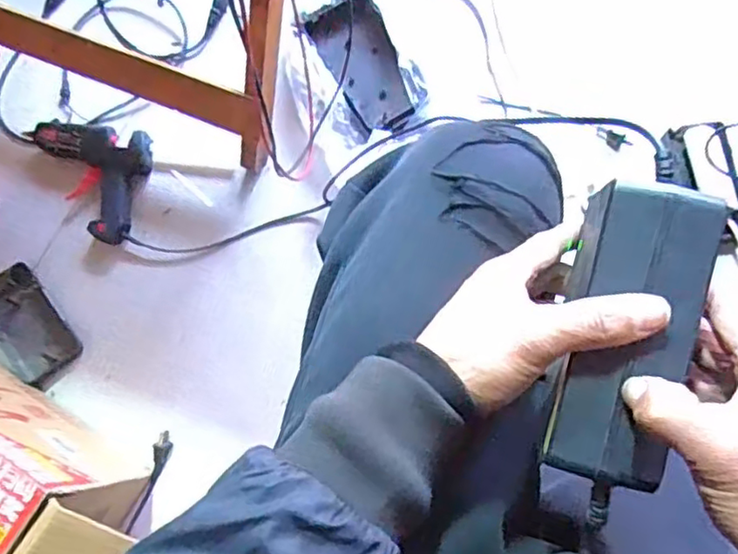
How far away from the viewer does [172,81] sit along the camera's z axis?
0.947 m

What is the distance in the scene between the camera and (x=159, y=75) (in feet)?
3.104

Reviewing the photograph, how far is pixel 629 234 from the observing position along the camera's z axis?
332 millimetres

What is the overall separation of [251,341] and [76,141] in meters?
0.377

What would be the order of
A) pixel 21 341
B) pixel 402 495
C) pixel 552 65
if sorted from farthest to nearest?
pixel 552 65 → pixel 21 341 → pixel 402 495

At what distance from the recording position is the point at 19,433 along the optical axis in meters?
0.645

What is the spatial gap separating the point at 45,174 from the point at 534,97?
0.696 metres

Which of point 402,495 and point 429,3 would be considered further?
point 429,3

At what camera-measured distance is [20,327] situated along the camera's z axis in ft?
2.830

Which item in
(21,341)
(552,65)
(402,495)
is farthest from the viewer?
(552,65)

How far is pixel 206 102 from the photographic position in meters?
0.938

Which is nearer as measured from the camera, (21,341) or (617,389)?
(617,389)

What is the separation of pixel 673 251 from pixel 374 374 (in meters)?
0.164

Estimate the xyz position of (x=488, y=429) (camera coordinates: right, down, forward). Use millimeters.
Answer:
(75, 95, 403)

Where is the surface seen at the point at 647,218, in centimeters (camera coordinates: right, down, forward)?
(14.3, -3.0, 33.0)

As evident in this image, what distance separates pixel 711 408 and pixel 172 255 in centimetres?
74.8

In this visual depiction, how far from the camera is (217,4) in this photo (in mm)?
951

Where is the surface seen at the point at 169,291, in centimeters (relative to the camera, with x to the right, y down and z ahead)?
(-27.3, 2.0, 89.0)

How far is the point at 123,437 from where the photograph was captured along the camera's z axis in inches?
31.58

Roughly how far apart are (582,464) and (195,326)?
641 mm

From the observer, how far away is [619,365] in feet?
1.087

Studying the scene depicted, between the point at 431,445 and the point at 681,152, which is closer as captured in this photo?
the point at 431,445

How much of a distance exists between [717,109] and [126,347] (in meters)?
0.879
